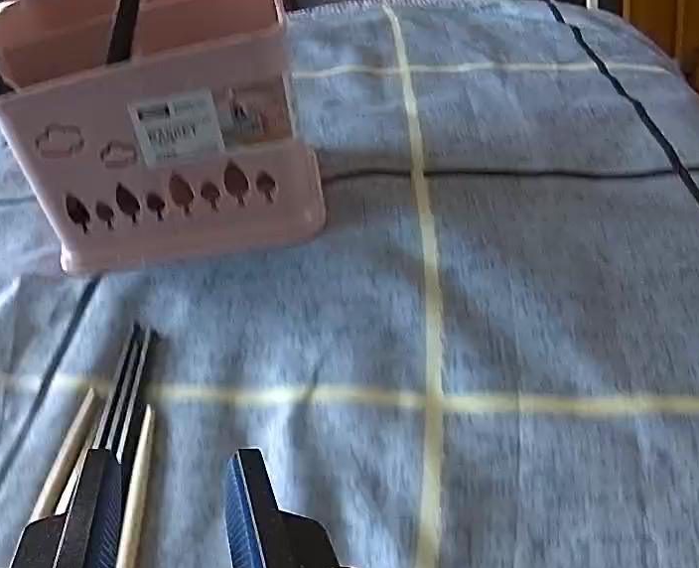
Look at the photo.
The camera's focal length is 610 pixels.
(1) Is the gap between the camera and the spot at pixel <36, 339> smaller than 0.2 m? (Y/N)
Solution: N.
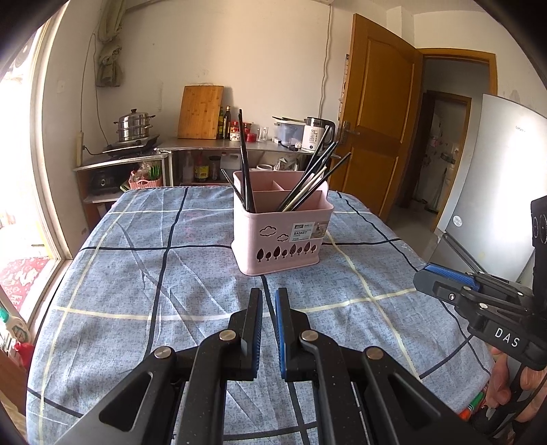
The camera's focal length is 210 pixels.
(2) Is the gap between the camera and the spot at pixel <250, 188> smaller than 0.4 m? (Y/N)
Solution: Y.
